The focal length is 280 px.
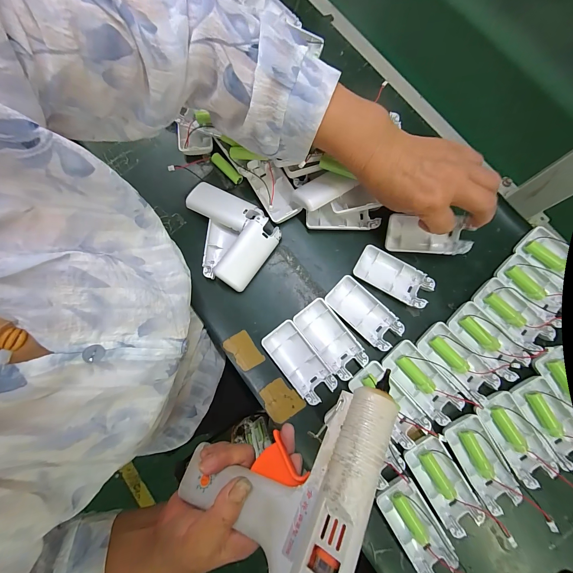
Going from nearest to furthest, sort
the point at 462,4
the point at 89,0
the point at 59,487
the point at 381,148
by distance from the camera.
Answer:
the point at 89,0 → the point at 59,487 → the point at 381,148 → the point at 462,4

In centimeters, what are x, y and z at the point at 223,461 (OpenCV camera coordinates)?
(-5.8, 16.0, 25.4)

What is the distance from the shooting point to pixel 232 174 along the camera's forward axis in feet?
1.228

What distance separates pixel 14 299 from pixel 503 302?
447 millimetres

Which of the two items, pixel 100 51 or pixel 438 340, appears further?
pixel 438 340

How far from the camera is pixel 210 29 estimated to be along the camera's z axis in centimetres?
21.5

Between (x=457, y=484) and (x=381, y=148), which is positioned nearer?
(x=381, y=148)

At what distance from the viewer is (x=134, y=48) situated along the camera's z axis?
19.4cm

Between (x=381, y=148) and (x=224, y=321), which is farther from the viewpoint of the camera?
(x=224, y=321)

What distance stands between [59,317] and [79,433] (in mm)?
85

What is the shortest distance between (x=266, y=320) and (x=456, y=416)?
0.243 metres

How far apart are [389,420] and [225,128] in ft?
1.053

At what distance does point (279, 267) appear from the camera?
36.0cm

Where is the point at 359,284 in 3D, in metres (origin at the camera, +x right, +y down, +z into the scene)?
(0.090, -0.002, 0.341)

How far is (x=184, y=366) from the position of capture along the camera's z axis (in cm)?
34.5

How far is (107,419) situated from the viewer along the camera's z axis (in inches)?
8.31

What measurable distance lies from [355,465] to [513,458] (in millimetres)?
229

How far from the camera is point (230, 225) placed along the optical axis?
1.143ft

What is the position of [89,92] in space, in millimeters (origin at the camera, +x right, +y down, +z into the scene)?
(-134, -132, 189)

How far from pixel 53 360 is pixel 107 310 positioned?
42mm

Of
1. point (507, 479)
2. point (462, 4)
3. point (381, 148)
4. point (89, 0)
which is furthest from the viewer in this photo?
point (462, 4)

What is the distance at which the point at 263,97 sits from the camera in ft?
0.806

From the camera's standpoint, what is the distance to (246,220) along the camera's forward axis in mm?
347
